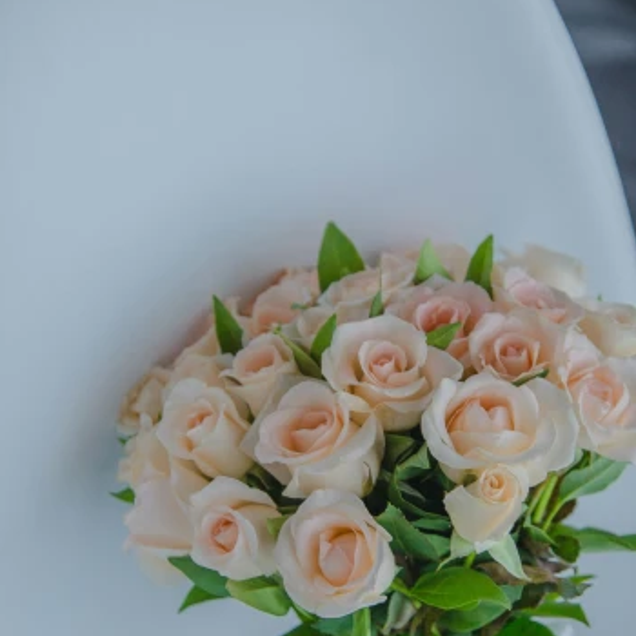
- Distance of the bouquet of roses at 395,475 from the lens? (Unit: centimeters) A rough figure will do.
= 77
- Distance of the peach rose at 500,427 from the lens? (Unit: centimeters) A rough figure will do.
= 75
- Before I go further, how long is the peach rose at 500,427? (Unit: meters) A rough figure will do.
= 0.06
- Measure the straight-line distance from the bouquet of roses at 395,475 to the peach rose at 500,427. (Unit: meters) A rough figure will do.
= 0.05
